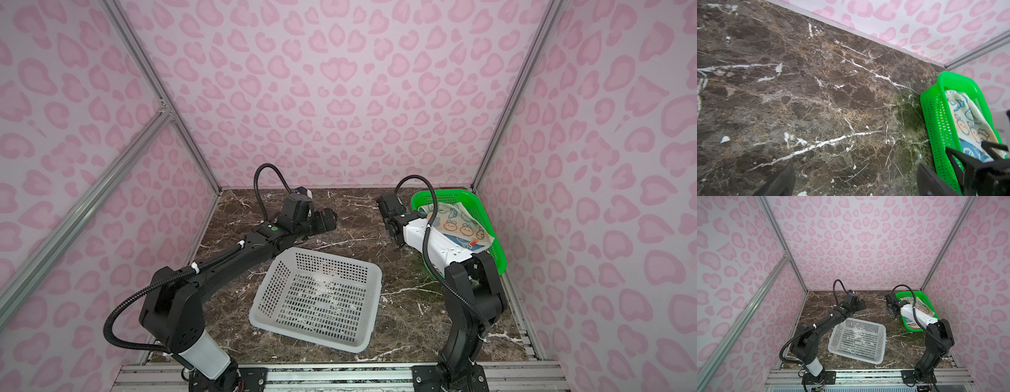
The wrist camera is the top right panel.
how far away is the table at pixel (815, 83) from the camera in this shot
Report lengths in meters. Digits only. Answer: 0.291
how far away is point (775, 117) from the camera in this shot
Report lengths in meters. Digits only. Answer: 0.237
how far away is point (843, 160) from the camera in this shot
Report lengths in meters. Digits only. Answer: 0.269
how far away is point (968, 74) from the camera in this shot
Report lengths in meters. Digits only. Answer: 0.586
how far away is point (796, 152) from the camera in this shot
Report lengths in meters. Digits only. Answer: 0.236
